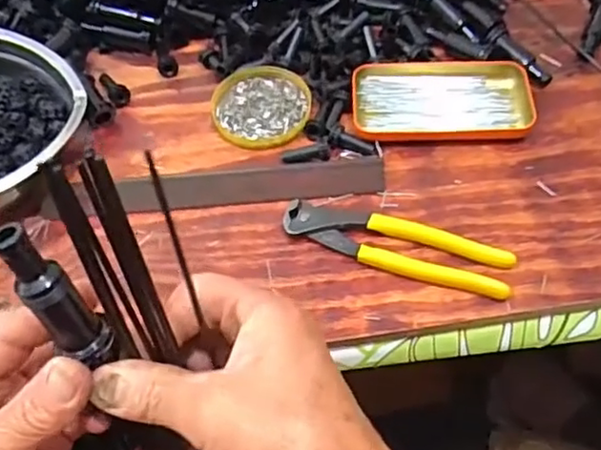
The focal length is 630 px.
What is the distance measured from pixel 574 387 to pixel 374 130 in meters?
0.78

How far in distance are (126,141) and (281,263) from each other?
0.617 feet

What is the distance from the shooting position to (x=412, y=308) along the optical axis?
1.437ft

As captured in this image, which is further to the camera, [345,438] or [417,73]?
[417,73]

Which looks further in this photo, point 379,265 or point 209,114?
point 209,114

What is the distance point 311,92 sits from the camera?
1.791 ft

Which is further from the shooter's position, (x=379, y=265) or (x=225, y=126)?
(x=225, y=126)

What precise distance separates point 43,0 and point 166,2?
0.374ft

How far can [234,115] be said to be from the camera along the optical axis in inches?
21.39

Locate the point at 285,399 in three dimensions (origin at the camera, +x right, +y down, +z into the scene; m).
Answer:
(-0.006, 0.065, 0.236)

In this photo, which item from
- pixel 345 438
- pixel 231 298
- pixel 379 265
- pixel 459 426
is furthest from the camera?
pixel 459 426

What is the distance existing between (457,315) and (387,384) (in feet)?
2.57

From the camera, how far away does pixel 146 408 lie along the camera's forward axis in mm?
249

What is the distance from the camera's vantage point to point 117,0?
571mm

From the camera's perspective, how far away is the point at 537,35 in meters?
0.58

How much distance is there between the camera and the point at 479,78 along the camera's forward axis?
54.6 cm

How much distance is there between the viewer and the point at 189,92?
1.895 feet

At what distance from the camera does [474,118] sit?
1.736 ft

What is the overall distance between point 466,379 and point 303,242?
31.73 inches

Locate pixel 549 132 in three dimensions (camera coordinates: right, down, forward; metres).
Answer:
(0.205, -0.076, 0.521)

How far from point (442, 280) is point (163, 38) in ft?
1.13

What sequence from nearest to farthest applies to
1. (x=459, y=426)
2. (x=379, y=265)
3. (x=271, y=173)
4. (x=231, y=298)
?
(x=231, y=298), (x=379, y=265), (x=271, y=173), (x=459, y=426)

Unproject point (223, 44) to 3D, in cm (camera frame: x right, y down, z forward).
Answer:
(-7.1, -16.8, 58.7)
